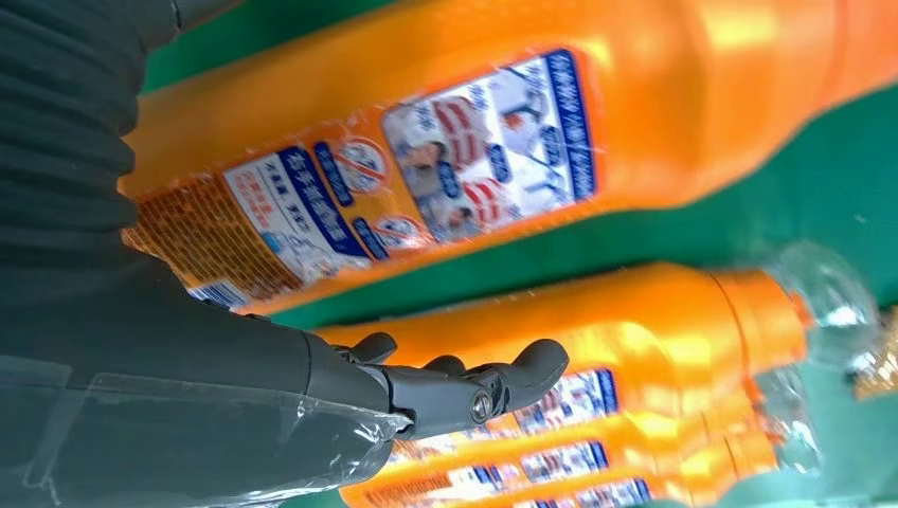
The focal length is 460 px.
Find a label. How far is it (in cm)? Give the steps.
Position in the image: (490, 142)
Endpoints: (404, 180), (586, 119)
Apparent span = √((586 - 404)² + (180 - 119)²) = 192 px
Actual span ≈ 5.7 cm
Distance = focal length · actual span / apparent span = 460 · 5.7 / 192 = 13.7 cm
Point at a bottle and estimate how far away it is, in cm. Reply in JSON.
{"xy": [460, 124], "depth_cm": 13.3}
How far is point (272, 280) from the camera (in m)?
0.166
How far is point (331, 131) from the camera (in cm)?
13.5
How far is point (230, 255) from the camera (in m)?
0.158
